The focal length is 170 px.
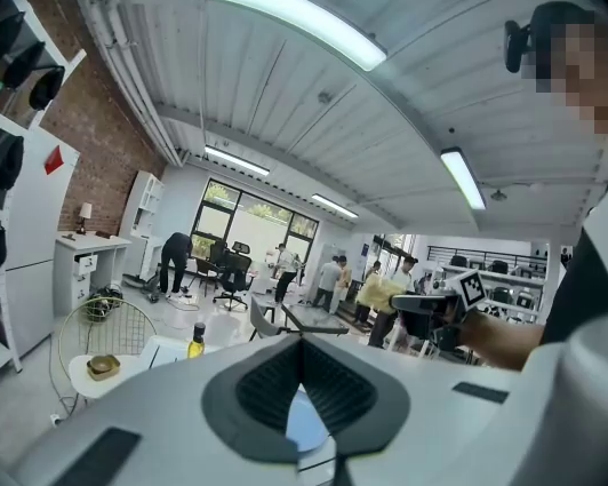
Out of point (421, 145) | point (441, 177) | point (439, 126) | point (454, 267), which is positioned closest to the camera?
point (439, 126)

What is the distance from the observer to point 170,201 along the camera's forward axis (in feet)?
11.486

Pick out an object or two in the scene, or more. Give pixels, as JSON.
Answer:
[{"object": "plate", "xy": [303, 417]}]

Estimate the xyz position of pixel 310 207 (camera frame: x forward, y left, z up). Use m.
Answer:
(4.915, -0.183, 1.023)

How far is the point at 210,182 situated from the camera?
163.81 inches

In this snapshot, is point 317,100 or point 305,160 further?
point 305,160

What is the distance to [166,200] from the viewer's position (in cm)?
343.8

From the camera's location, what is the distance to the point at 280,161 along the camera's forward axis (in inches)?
108.27

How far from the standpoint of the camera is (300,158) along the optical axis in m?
2.901

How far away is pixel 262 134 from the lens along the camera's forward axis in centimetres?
242.8

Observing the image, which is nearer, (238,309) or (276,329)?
(276,329)

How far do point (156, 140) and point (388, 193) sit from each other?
14.858 feet

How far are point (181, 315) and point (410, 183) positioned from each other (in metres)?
4.031

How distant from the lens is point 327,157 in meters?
2.648

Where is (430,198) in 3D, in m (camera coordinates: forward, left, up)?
(2.735, -2.306, 0.830)

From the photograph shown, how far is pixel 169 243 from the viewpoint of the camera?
2.264 m

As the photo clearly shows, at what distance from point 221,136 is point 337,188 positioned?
2.270 m

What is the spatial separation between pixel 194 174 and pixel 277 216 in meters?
2.462
